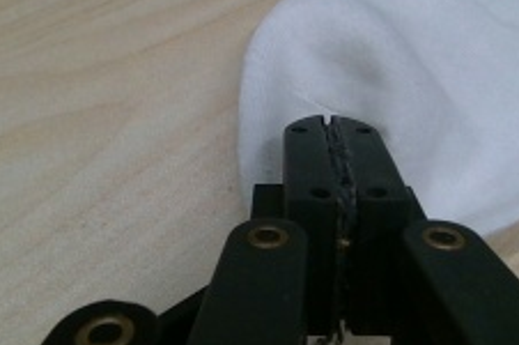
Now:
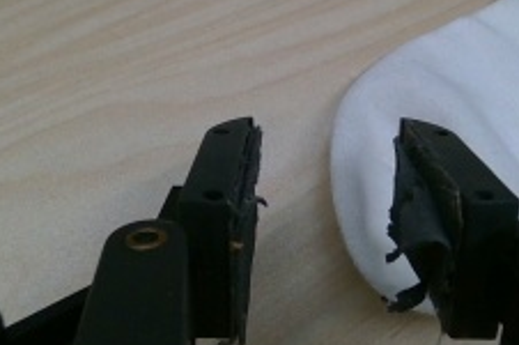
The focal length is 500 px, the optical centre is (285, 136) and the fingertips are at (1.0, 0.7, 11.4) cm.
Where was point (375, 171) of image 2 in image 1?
[287, 113]
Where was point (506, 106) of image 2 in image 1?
[434, 36]
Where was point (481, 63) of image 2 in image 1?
out of view
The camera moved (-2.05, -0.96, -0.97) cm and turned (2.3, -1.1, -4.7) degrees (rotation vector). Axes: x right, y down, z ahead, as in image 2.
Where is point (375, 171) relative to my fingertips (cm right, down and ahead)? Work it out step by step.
Match in image 1: (287, 113)
Lens distortion: small
Without the rotation = (287, 113) rotated by (-2.3, 1.1, 4.7) degrees = (298, 134)
Disparity in x = 298 - 375 = -77 px
Pixels from centre = 298 - 285 = 13 px
Depth = (focal length * move right - pixels from centre * move ahead) / disparity = (500 * (-2.05) - 13 * (-0.97)) / (-77) = (-1025 - (-12.61)) / (-77) = -1012.39 / (-77) = 13.1 cm
Right of the camera = (x - centre x) * depth / focal length = (375 - 285) * 13.1 / 500 = 2.4 cm
Down from the camera = (y - centre y) * depth / focal length = (171 - 136) * 13.1 / 500 = 0.9 cm
From the fingertips = (right, down, depth) - fingertips = (2.4, 0.9, 13.1) - (1.0, 0.7, 11.4) = (1.4, 0.2, 1.7) cm
Would closing now pinch that exact spot? no
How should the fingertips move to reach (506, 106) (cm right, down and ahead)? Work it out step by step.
Match in image 1: (434, 36)
Lens distortion: small
Without the rotation = (434, 36) rotated by (-2.3, 1.1, 4.7) degrees = (450, 69)
Disparity in x = 450 - 506 = -56 px
Pixels from centre = 450 - 285 = 165 px
Depth = (focal length * move right - pixels from centre * move ahead) / disparity = (500 * (-2.05) - 165 * (-0.97)) / (-56) = (-1025 - (-160.05)) / (-56) = -864.95 / (-56) = 15.4 cm
Right of the camera = (x - centre x) * depth / focal length = (506 - 285) * 15.4 / 500 = 6.8 cm
Down from the camera = (y - centre y) * depth / focal length = (106 - 136) * 15.4 / 500 = -0.9 cm
From the fingertips = (right, down, depth) - fingertips = (6.8, -0.9, 15.4) - (1.0, 0.7, 11.4) = (5.8, -1.6, 4.0) cm
Would closing now pinch that exact spot? no
